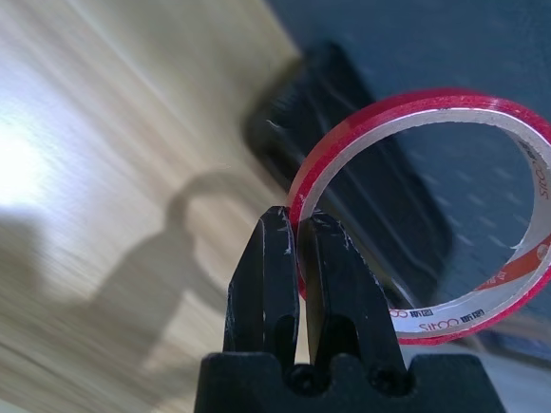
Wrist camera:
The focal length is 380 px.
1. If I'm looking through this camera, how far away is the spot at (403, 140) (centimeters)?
26.4 cm
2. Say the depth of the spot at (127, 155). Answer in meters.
0.169 m
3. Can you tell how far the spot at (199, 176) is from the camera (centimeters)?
19.3 cm
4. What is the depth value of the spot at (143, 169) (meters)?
0.174 m
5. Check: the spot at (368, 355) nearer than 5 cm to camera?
no
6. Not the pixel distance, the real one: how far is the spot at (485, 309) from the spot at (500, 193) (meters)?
0.152 m
